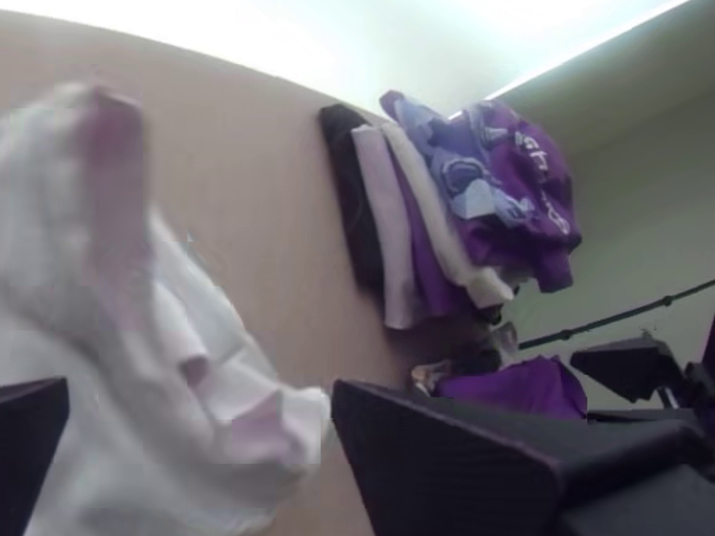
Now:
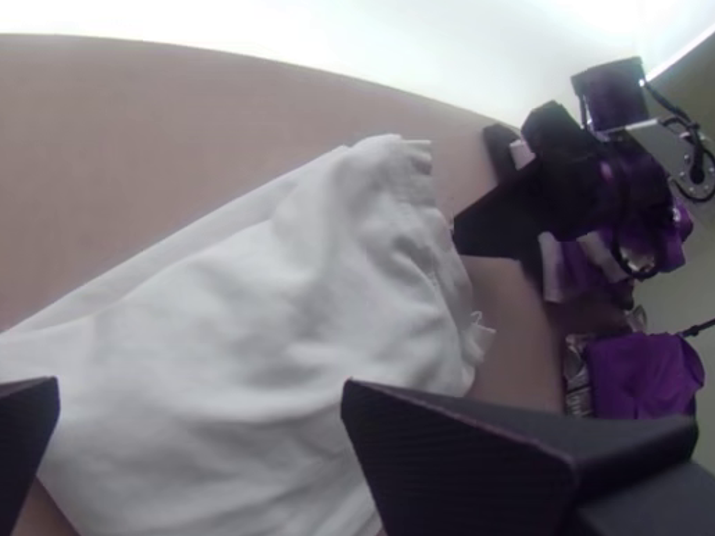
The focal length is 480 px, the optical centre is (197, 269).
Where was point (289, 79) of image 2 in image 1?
[38, 35]
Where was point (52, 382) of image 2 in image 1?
on the gripper
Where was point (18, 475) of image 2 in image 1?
on the gripper
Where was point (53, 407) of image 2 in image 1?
on the gripper
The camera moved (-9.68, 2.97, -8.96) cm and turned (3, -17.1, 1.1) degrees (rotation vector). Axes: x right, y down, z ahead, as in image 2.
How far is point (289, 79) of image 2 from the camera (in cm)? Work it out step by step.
Same point in image 1: (38, 35)
Lens distortion: too large to triangulate
Estimated depth: about 37.8 cm
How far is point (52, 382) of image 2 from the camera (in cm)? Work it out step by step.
Same point in image 1: it moves with the camera, so can't triangulate
Estimated depth: about 10.2 cm
